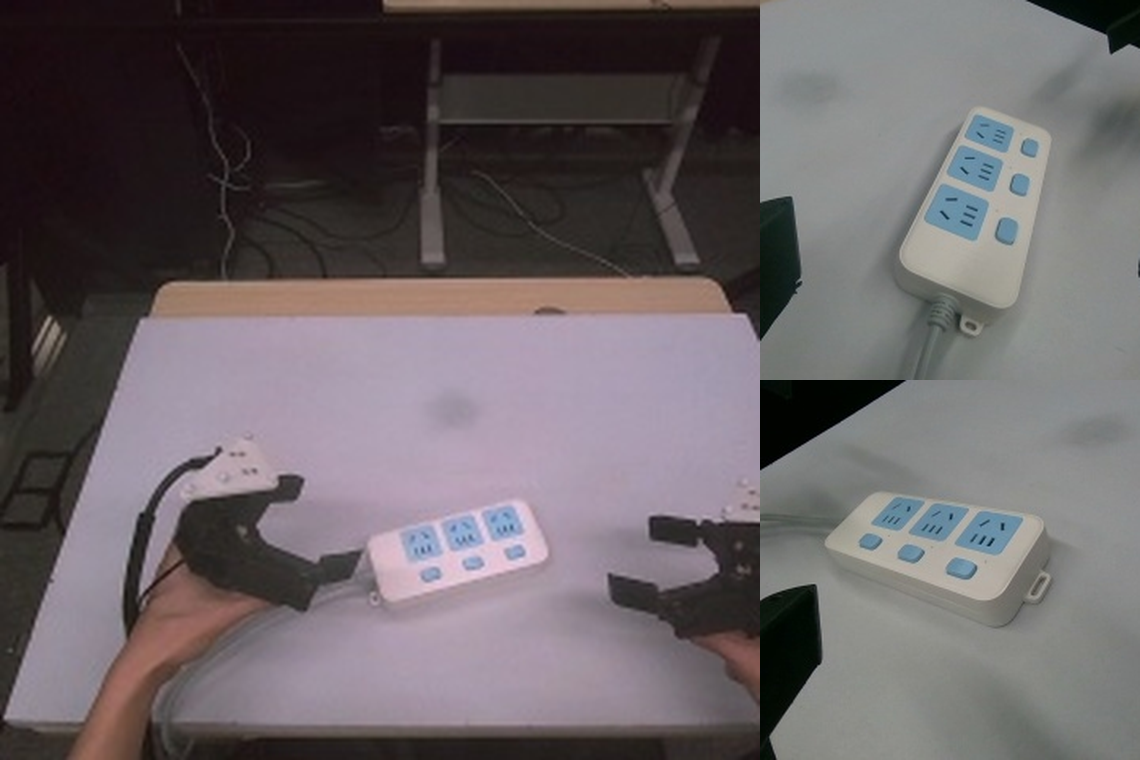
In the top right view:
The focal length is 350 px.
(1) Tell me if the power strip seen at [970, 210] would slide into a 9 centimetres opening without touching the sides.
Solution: Yes
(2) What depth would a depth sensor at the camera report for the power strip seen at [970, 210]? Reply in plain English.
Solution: Close to 22.5 centimetres.
